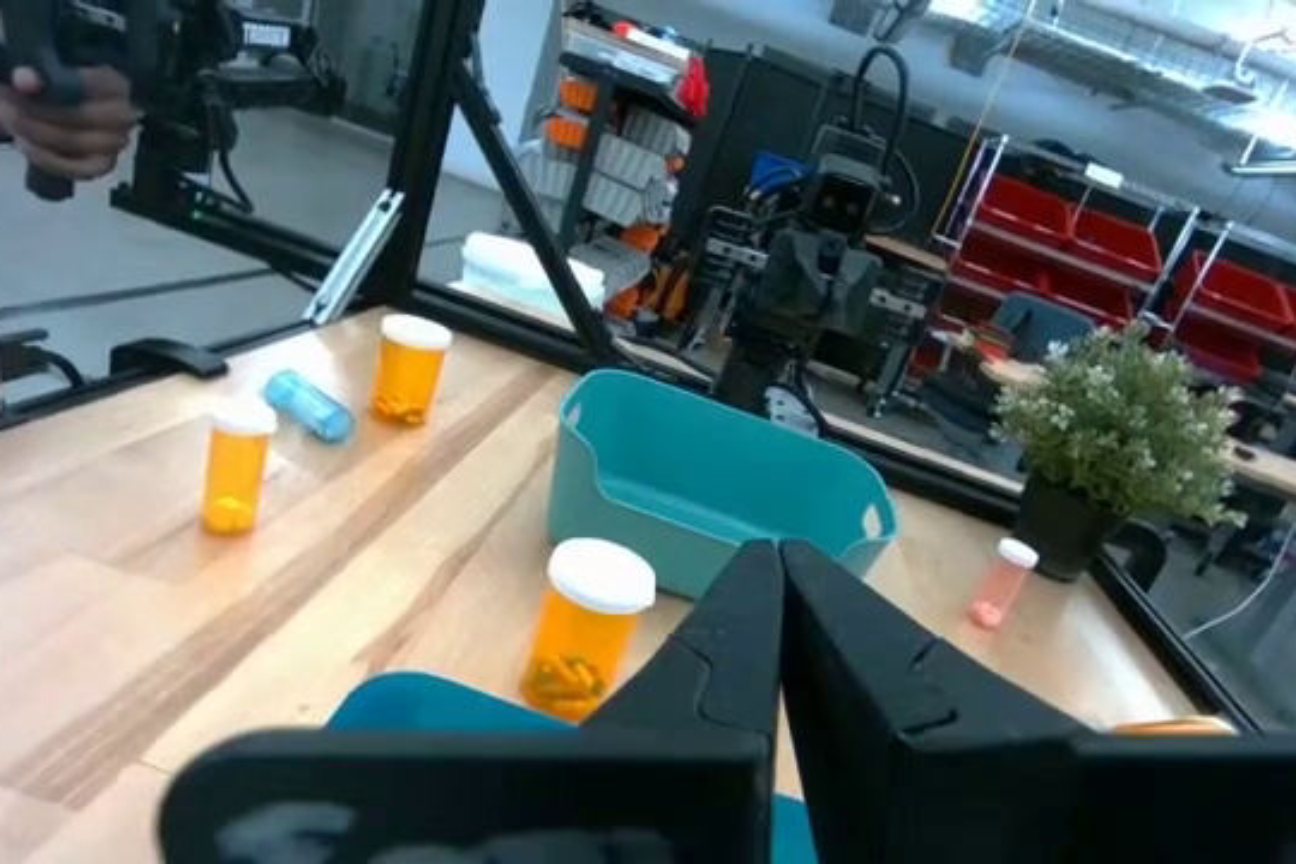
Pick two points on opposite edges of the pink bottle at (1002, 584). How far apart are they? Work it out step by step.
True span ≈ 6.5 cm
Edges: (982, 624), (1023, 543)
Span in pixels = √((1023 - 982)² + (624 - 543)²) = 91 px
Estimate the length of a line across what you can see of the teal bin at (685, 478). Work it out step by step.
True span ≈ 18.0 cm
Edges: (558, 448), (872, 562)
Span in pixels = √((872 - 558)² + (562 - 448)²) = 334 px
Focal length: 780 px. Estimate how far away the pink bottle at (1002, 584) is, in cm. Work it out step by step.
Distance = focal length × true span / span in pixels = 780 × 6.5 / 91 = 55.7 cm
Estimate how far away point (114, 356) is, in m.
0.481
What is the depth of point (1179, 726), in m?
0.411
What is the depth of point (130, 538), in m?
0.340
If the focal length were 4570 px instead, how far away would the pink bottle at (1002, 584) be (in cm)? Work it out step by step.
Distance = focal length × true span / span in pixels = 4570 × 6.5 / 91 = 326.4 cm
